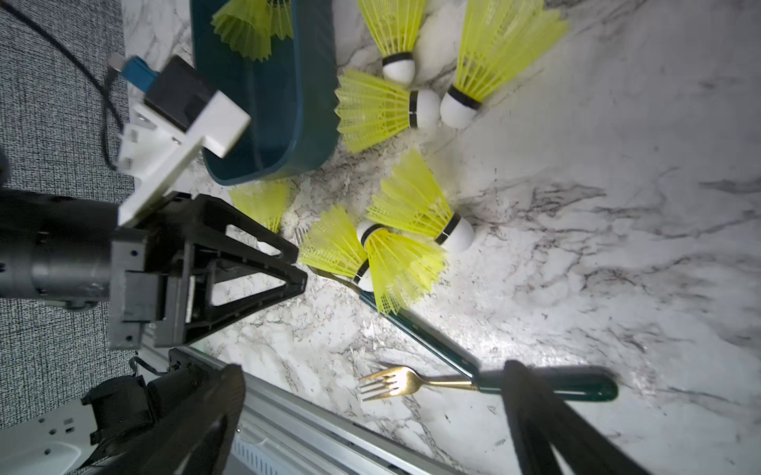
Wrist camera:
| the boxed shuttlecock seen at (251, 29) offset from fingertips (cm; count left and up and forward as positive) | 13.7, 14.4, 29.8 |
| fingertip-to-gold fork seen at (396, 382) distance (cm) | 18.1 |
